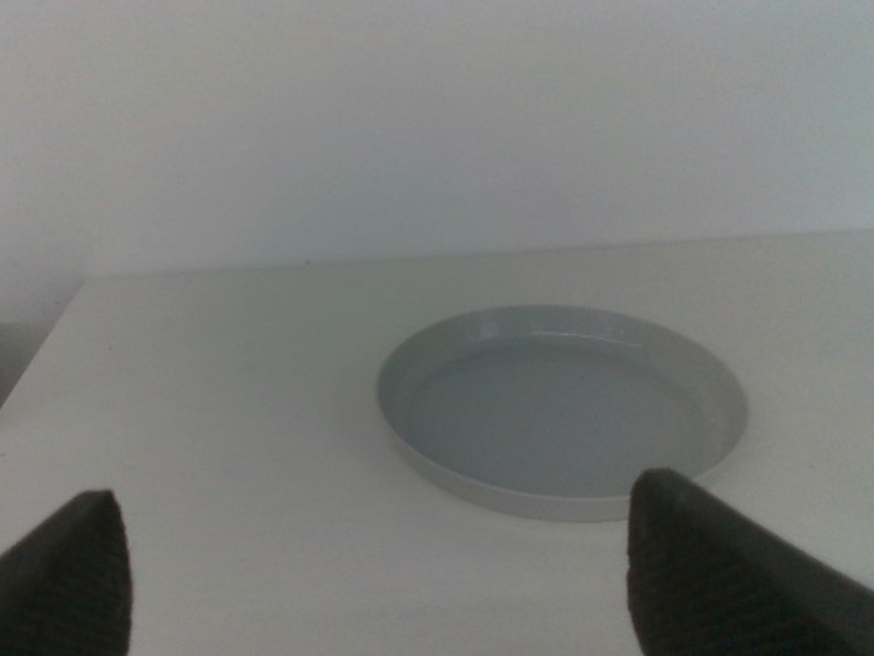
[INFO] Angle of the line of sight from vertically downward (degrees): 63
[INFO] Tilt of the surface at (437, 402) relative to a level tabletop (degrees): 0
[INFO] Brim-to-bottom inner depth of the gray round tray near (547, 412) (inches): 0.6
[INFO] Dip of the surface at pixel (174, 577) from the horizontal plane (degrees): 0
